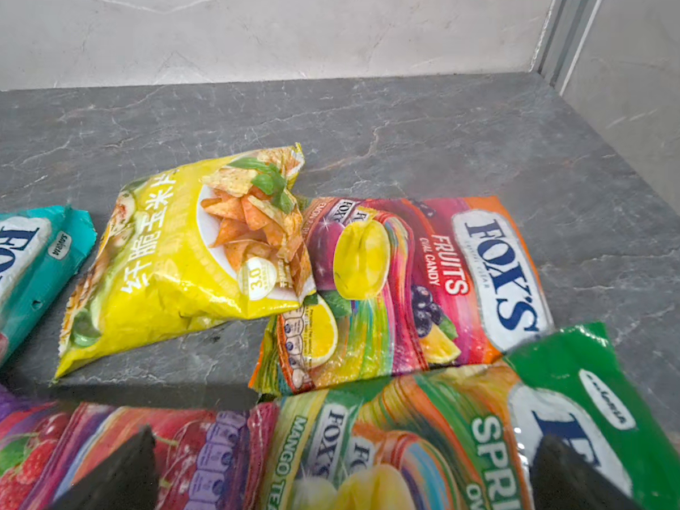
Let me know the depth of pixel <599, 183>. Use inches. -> approximately 11.7 in
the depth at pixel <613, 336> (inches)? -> approximately 8.4 in
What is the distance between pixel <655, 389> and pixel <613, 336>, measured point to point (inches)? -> approximately 1.1 in
